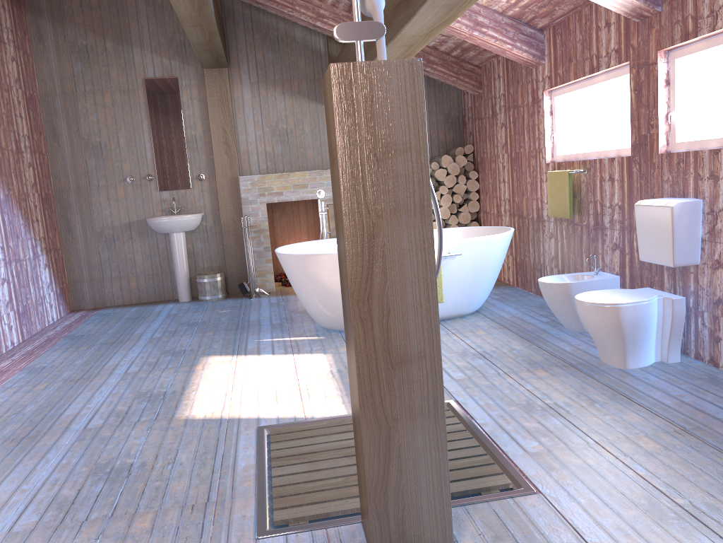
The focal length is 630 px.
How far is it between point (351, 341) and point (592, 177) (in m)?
3.23

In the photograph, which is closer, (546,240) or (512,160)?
(546,240)

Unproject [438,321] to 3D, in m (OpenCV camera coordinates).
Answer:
(0.22, 0.15, 1.83)

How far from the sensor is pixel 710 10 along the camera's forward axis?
3.16 metres

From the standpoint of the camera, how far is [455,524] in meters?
2.09

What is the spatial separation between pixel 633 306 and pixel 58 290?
562 centimetres

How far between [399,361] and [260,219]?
207 inches

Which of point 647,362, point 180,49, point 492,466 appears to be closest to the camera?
point 492,466

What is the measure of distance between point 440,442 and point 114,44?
20.5 ft

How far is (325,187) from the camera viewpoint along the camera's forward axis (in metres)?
6.95

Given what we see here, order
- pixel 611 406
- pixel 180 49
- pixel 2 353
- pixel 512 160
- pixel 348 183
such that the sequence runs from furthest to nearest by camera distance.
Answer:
pixel 180 49 > pixel 512 160 > pixel 2 353 > pixel 611 406 > pixel 348 183

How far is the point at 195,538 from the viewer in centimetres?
214

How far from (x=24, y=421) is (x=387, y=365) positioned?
8.48ft

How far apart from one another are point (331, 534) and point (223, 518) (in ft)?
1.41

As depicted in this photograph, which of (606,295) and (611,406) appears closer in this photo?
(611,406)

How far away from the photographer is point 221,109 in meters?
6.78

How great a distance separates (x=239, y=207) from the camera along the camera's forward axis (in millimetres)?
6947

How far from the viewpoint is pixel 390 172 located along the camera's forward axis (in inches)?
68.8

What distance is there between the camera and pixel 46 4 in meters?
6.47

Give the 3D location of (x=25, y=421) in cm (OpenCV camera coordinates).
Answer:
(-186, 82, 346)

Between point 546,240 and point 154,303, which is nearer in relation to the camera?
point 546,240

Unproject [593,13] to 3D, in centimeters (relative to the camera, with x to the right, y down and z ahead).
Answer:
(157, -175, 425)

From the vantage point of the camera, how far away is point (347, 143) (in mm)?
1721
